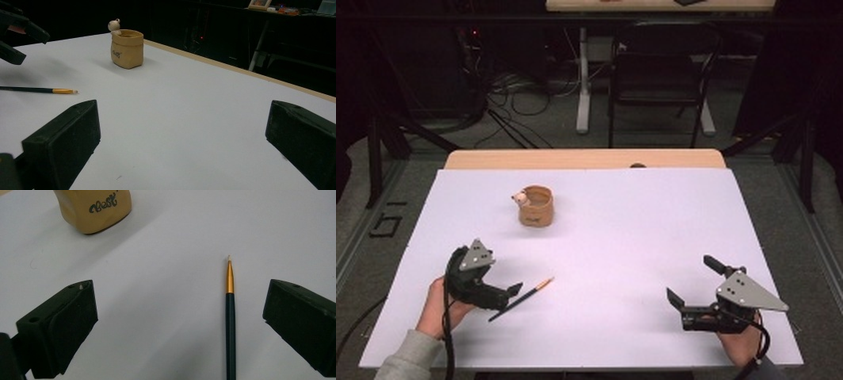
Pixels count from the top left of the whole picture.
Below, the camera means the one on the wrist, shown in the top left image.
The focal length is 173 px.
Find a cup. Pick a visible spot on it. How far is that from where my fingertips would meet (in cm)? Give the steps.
Where the fingertips would meet: pixel (181, 104), depth ≈ 11.2 cm
Cup: pixel (126, 48), depth ≈ 38.9 cm
Forward = object depth - fingertip depth = 38.9 - 11.2 = 27.7 cm
Right of the fingertips ≈ -10.2 cm
Down from the fingertips ≈ -11.1 cm
Total distance = sqrt(forward^2 + right^2 + down^2) = sqrt(27.7^2 + (-10.2)^2 + (-11.1)^2) = 31.5 cm
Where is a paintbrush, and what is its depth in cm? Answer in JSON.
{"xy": [39, 90], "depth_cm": 30.4}
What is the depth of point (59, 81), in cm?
34.6
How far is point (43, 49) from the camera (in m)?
0.49
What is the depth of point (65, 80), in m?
0.35
